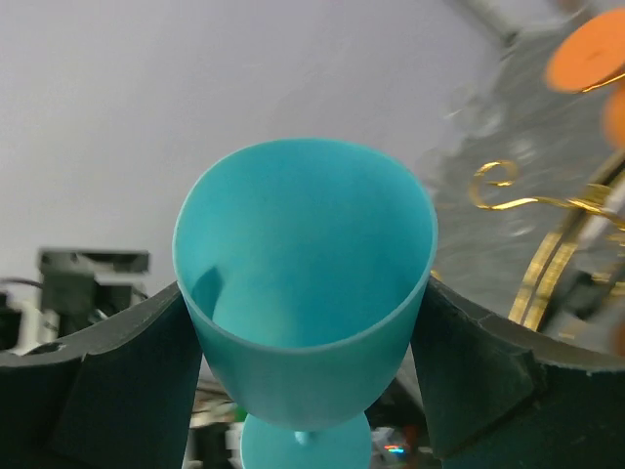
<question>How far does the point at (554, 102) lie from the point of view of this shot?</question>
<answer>64.8cm</answer>
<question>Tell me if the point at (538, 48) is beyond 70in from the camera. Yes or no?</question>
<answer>no</answer>
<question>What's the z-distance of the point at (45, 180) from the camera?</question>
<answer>66.0cm</answer>
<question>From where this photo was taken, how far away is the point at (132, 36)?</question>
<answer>63.3cm</answer>
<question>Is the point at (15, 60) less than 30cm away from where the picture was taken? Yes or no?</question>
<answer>no</answer>
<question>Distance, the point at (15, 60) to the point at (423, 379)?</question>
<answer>75.7cm</answer>
